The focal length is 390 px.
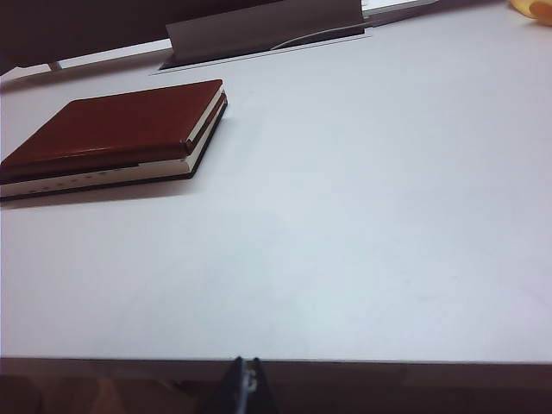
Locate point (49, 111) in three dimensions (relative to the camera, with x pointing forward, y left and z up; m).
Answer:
(0.677, 0.397, 0.162)

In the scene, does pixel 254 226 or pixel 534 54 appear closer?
pixel 254 226

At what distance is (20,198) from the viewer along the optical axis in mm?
447

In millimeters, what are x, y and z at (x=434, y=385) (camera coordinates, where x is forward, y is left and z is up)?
(212, -83, -97)

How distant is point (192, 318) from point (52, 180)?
0.27m

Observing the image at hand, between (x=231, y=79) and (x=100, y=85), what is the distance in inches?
11.40

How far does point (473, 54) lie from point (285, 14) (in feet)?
1.16

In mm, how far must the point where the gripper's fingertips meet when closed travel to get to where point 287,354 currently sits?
142

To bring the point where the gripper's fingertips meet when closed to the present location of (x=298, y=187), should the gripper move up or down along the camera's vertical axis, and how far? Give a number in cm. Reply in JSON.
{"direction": "up", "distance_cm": 5.4}

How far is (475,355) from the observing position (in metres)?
0.20

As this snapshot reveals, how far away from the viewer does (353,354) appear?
0.22 meters

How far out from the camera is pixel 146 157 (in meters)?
0.39

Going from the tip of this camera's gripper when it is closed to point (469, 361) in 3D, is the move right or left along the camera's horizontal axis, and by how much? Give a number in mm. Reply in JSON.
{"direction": "right", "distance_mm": 107}

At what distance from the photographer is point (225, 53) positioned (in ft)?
2.38

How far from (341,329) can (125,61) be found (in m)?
0.80

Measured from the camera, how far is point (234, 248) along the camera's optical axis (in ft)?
1.01

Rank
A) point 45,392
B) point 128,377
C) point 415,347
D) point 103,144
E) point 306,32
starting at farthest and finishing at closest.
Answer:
point 306,32 → point 103,144 → point 45,392 → point 128,377 → point 415,347

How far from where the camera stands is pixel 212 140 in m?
0.46

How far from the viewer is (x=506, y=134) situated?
0.35m

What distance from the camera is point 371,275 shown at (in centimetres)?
26.0

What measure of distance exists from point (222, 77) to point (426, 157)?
39.3 cm

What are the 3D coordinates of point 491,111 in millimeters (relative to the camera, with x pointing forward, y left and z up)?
(382, -204, 91)

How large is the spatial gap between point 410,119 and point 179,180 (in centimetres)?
24.6

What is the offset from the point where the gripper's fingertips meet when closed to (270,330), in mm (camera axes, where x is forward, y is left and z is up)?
(148, -2, -40)

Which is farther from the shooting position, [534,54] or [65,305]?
[534,54]

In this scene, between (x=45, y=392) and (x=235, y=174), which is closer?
(x=45, y=392)

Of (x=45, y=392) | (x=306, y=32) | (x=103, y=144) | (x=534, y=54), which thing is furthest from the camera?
(x=306, y=32)
